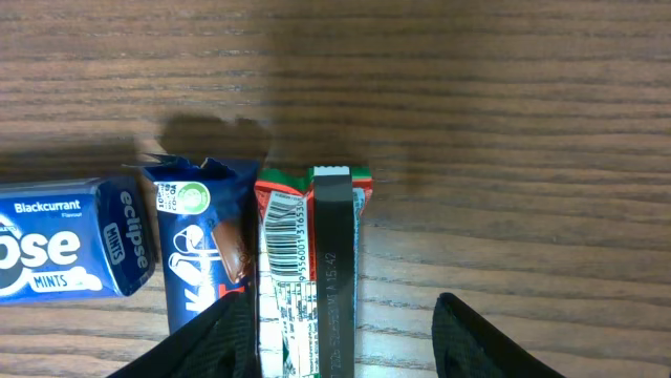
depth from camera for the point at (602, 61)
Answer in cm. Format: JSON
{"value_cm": 11.4}
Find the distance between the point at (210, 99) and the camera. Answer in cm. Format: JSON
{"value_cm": 11.8}
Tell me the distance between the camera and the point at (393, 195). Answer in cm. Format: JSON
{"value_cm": 12.6}
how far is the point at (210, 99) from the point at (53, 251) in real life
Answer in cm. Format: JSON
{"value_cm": 6.8}
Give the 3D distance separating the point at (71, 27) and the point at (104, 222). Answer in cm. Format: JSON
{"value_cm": 6.7}
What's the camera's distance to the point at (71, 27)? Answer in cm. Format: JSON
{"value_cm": 11.3}
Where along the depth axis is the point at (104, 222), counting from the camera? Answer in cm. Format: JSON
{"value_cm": 10.5}
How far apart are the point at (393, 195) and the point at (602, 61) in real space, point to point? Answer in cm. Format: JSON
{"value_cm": 8.4}
